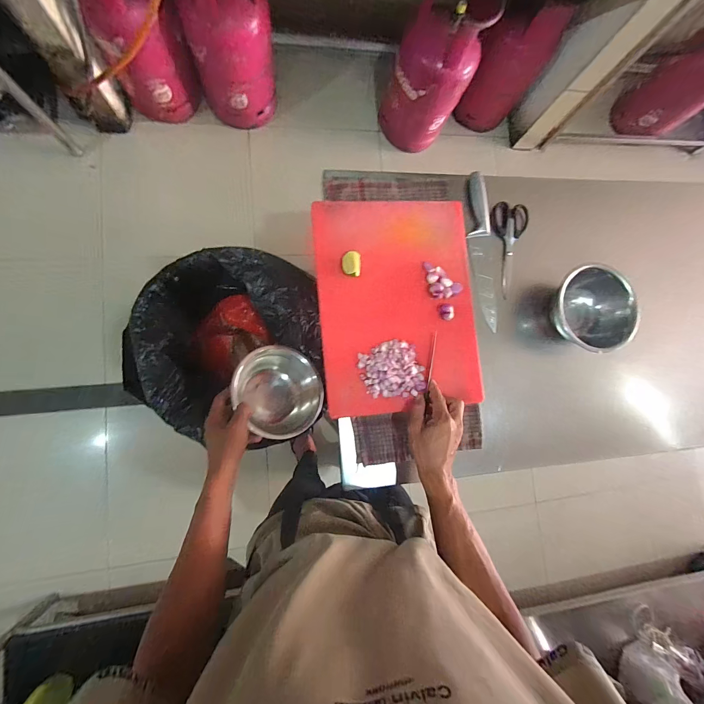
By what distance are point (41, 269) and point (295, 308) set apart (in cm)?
148.0

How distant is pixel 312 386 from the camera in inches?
26.86

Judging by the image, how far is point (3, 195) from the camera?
1.290 meters

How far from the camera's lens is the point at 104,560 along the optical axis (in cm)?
132.5

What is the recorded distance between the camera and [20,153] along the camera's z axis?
1244 mm

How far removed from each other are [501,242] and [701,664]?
1891 millimetres

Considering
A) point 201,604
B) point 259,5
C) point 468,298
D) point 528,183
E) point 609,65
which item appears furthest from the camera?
point 609,65

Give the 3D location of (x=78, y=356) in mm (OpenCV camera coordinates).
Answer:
(-1359, 23, 1639)

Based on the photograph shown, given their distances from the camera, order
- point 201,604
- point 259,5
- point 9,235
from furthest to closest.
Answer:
point 9,235, point 259,5, point 201,604

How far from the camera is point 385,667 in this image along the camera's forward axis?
9.88 inches

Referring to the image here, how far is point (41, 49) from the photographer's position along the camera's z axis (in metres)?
1.008

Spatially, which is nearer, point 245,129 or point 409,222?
point 409,222

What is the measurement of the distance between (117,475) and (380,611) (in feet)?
4.911

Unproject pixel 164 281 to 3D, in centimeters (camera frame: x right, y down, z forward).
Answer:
(-47.1, -17.9, 83.1)

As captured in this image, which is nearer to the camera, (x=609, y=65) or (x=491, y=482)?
(x=609, y=65)

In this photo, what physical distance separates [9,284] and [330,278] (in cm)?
173.4

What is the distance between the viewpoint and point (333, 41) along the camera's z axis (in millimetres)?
1494

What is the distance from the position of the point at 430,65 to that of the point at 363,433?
1419mm

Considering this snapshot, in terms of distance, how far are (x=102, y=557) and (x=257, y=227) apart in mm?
1495

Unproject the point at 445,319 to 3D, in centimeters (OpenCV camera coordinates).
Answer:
(17.0, -6.0, 60.3)

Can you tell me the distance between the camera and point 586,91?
132.0cm

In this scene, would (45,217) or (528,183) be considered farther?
(45,217)

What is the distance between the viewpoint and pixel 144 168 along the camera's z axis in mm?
1427
